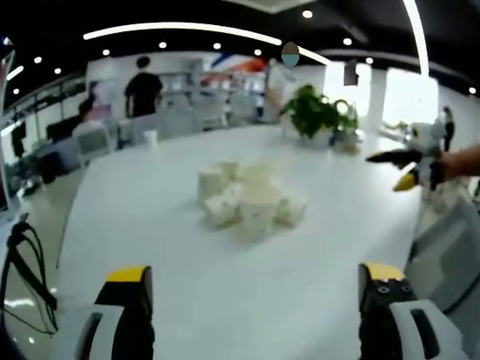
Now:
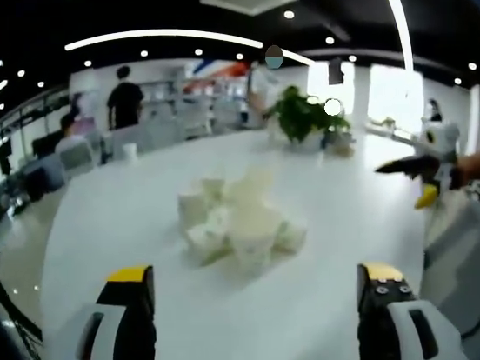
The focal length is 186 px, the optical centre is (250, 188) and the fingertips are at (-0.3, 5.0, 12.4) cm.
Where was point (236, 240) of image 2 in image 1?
[245, 208]
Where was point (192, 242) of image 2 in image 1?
[209, 211]
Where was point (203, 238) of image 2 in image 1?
[220, 207]
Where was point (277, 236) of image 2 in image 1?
[279, 210]
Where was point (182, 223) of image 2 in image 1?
[200, 197]
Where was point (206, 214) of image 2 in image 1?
[222, 190]
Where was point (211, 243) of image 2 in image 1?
[225, 212]
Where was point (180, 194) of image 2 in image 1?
[200, 172]
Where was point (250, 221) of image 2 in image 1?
[257, 193]
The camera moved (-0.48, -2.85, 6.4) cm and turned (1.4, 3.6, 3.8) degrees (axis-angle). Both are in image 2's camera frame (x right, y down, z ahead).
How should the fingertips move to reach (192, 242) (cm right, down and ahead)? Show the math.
Same point in image 1: (209, 211)
Lens distortion: too large to triangulate
Depth ≈ 26.5 cm
Right of the camera ≈ -8.8 cm
Down from the camera ≈ 8.2 cm
Offset = (right, down, depth) - fingertips = (-8.8, 8.2, 26.5) - (-0.3, 5.0, 12.4) = (-8.5, 3.2, 14.1) cm
If I closed now, would that point be between the fingertips? no
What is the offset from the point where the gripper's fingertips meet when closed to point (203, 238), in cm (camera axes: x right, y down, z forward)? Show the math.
Same point in image 1: (220, 207)
Lens distortion: too large to triangulate
Depth ≈ 26.7 cm
Right of the camera ≈ -7.0 cm
Down from the camera ≈ 7.6 cm
Offset = (right, down, depth) - fingertips = (-7.0, 7.6, 26.7) - (-0.3, 5.0, 12.4) = (-6.7, 2.6, 14.3) cm
If I closed now, would that point be between the fingertips? no
